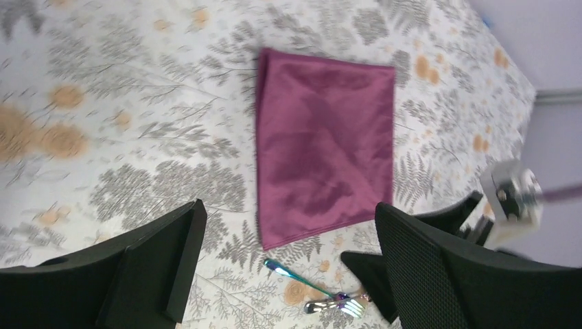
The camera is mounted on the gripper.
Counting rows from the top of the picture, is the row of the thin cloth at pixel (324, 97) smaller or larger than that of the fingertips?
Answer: Smaller
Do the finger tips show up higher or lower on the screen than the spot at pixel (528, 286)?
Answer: Higher
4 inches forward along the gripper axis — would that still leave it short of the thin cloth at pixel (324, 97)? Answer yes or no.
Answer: Yes
